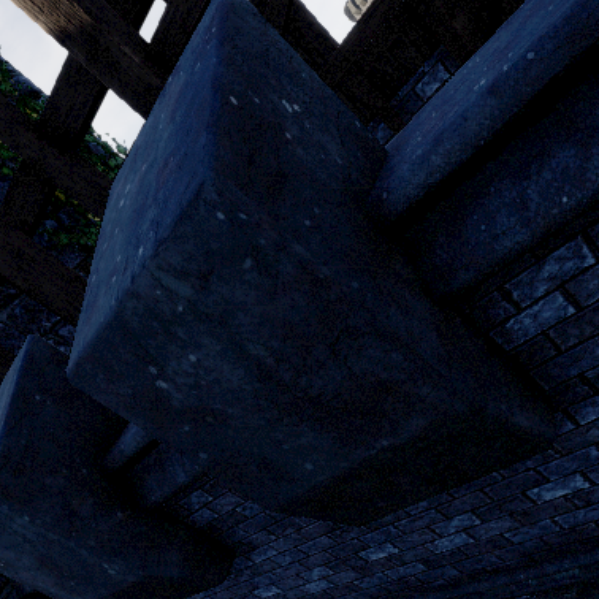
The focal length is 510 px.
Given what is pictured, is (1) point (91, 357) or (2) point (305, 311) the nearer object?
(2) point (305, 311)

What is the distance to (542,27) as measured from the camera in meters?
1.68

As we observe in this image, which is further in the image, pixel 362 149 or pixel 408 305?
pixel 362 149

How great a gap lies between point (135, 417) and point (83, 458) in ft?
5.92

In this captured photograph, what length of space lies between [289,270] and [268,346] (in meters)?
0.35

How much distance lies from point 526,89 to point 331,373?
115cm

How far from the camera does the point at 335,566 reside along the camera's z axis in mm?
3788

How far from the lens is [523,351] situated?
85.9 inches

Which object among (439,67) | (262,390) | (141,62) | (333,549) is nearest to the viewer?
(262,390)

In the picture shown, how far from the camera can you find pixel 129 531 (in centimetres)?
373

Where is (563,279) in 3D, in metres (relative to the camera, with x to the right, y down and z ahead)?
(1.06, -0.08, 1.95)

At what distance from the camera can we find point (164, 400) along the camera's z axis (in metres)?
2.28

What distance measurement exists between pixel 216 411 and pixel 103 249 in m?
1.04

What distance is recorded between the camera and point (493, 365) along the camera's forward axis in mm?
2079

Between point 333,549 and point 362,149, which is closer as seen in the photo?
point 362,149

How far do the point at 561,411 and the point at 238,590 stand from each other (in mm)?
3657

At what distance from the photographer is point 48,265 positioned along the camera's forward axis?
5645mm

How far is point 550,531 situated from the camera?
9.25ft

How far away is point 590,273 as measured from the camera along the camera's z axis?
190 cm

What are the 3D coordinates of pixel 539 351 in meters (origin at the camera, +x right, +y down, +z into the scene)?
(1.08, 0.23, 2.15)

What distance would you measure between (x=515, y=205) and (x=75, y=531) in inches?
138

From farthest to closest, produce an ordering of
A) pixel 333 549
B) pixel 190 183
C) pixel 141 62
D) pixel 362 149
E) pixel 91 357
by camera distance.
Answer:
pixel 141 62 > pixel 333 549 > pixel 362 149 > pixel 91 357 > pixel 190 183

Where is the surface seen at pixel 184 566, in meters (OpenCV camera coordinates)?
(-0.88, 2.07, 3.78)
